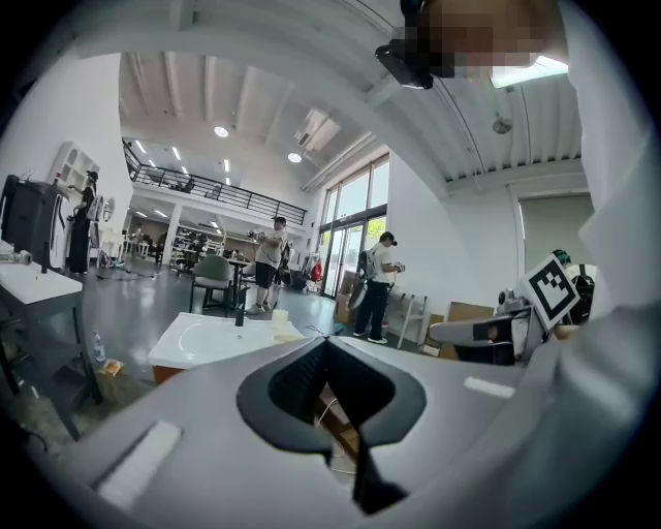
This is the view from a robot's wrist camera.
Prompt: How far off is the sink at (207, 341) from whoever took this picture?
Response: Approximately 0.49 metres.

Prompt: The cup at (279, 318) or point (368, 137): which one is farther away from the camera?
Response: I'd go with point (368, 137).

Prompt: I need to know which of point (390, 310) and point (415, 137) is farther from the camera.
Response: It's point (390, 310).

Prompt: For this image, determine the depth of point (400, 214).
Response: 2.98 metres.

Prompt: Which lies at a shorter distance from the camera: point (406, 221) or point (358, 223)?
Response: Going with point (406, 221).

